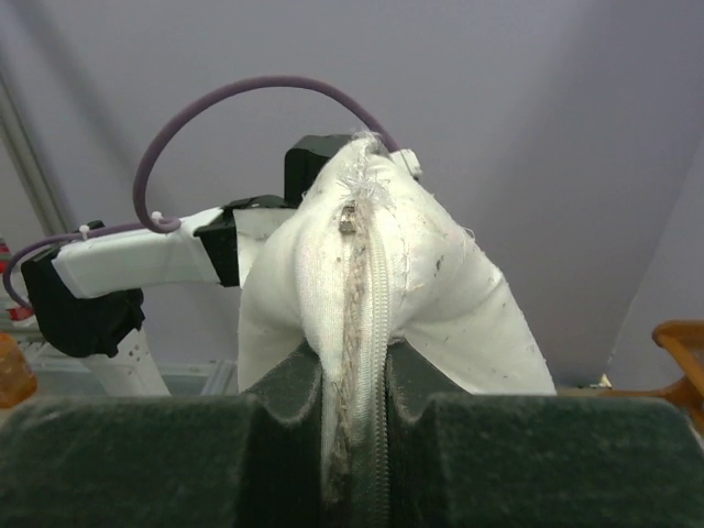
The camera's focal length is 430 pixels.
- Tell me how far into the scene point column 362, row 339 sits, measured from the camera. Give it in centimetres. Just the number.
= 9.9
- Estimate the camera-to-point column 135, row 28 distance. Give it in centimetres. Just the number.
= 59.0
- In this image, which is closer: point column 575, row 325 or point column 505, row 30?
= point column 505, row 30
